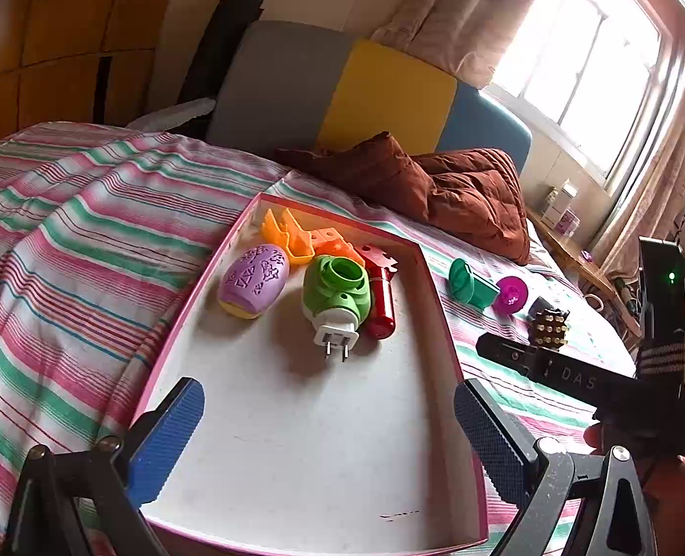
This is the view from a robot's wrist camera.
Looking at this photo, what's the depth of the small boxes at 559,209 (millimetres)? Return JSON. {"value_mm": 1048}
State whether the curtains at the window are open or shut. Open
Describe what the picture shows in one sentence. A gripper is held over a shallow white tray with a pink rim on a striped bedspread, with a purple egg-shaped object, a green and white plug-in item, a red tube and orange pieces in the tray, and a few more small items on the bed beside it.
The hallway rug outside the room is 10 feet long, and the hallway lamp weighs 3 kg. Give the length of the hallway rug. 10 feet
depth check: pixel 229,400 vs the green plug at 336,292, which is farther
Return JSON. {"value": "green plug at 336,292"}
